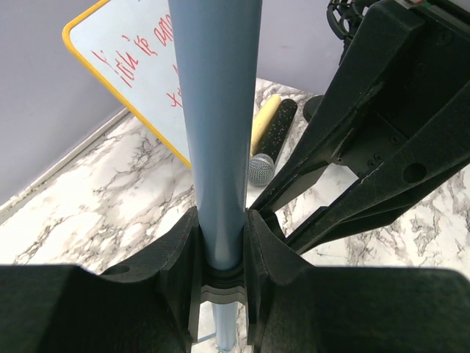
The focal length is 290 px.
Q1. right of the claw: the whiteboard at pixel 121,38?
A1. no

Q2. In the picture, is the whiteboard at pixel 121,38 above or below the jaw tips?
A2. above

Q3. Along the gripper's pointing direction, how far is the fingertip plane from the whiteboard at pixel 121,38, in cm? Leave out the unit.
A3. 32.5

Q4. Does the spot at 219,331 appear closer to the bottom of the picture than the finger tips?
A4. yes

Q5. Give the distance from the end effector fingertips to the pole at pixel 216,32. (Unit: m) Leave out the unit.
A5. 0.103

